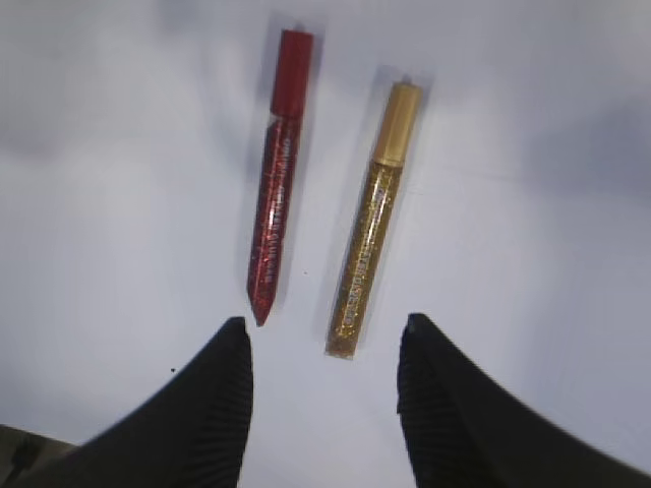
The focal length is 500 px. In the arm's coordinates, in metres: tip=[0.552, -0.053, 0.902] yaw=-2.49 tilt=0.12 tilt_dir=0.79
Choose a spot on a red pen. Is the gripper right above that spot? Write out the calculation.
Red pen: pixel (276, 237)
Going straight down, the gripper lands at: (348, 178)
Gap right in the image ≈ -0.031 m
Gap up in the image ≈ -0.024 m
Image right, in the arm's axes = (cos(yaw), sin(yaw)) = (cos(-2.49), sin(-2.49)) = (-0.795, -0.606)
Image up, in the arm's axes = (-sin(yaw), cos(yaw)) = (0.606, -0.795)
Move = gap right × image right + gap up × image up = -0.031 × (-0.795, -0.606) + (-0.024) × (0.606, -0.795) = (0.010, 0.038) m
Goal = tip + move = (0.552, -0.053) + (0.010, 0.038) = (0.562, -0.015) m
Length of the move = √(0.010² + 0.038²) = 0.039 m
Lined up (within 0.02 m)? 0.039 ≥ 0.02, so no
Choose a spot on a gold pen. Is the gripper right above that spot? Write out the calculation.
Gold pen: pixel (373, 223)
Going straight down, the gripper lands at: (348, 178)
Gap right in the image ≈ 0.011 m
Gap up in the image ≈ -0.015 m
Image right, in the arm's axes = (cos(yaw), sin(yaw)) = (cos(-2.49), sin(-2.49)) = (-0.795, -0.606)
Image up, in the arm's axes = (-sin(yaw), cos(yaw)) = (0.606, -0.795)
Move = gap right × image right + gap up × image up = 0.011 × (-0.795, -0.606) + (-0.015) × (0.606, -0.795) = (-0.018, 0.005) m
Goal = tip + move = (0.552, -0.053) + (-0.018, 0.005) = (0.534, -0.048) m
Length of the move = √((-0.018)² + 0.005²) = 0.019 m
Lined up (within 0.02 m)? 0.019 < 0.02, so yes
